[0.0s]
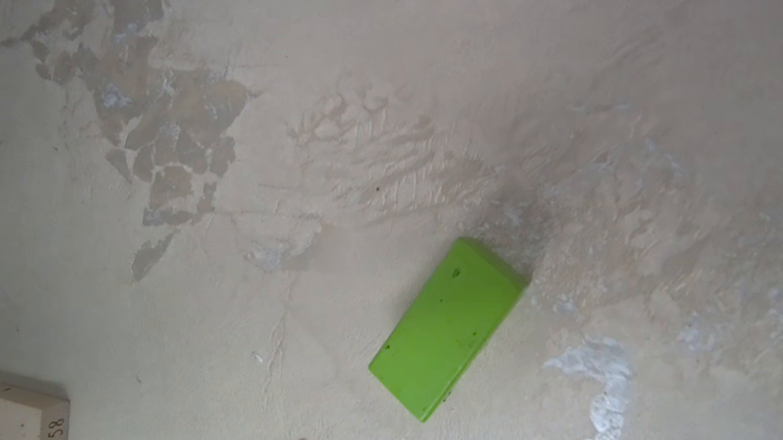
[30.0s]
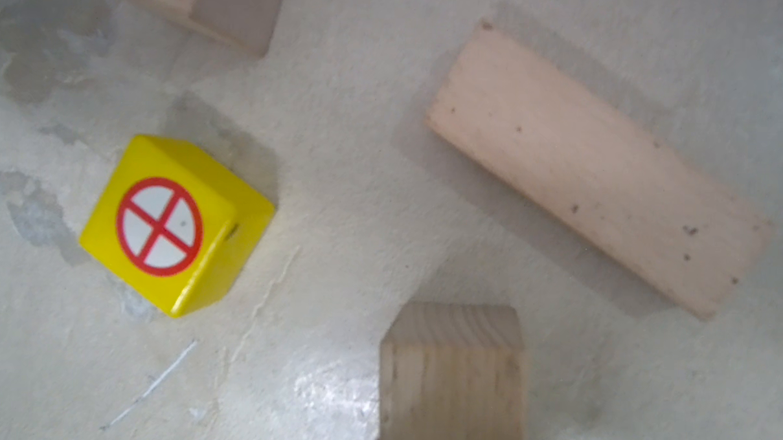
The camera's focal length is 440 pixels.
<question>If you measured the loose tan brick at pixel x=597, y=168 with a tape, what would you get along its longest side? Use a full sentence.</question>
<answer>Measured along its longest side, the loose tan brick at pixel x=597, y=168 is about 3 in.</answer>
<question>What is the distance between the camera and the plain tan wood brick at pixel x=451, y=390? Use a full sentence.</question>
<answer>Relative to the camera, the plain tan wood brick at pixel x=451, y=390 sits at a depth of 3 in.</answer>
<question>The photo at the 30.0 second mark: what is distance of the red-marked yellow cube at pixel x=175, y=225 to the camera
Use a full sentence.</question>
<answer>Along the camera's viewing axis, the red-marked yellow cube at pixel x=175, y=225 is 4 in out.</answer>
